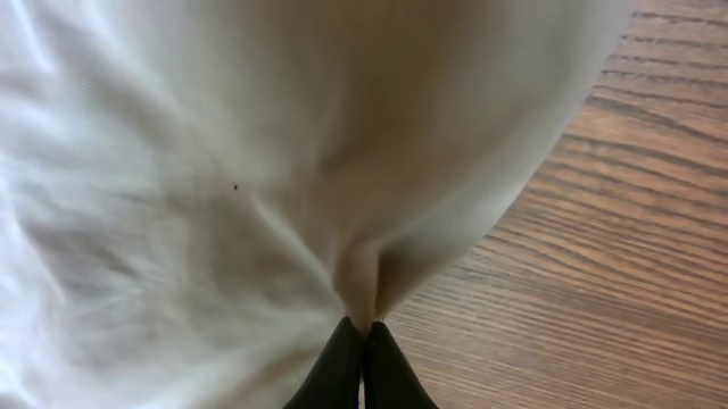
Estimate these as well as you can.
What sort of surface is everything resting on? It is a brown wooden surface with visible dark grain.
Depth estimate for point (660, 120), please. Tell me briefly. 0.116 meters, roughly.
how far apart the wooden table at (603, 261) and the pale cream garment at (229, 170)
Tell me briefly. I get 0.143 meters.
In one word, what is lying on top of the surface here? Cloth
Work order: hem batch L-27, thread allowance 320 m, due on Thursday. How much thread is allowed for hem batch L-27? The thread allowance for batch L-27 is 320 m.
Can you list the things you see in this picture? Pale fabric, black gripper tips, a wooden surface
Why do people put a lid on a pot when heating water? A lid traps heat and steam, so the water boils sooner.
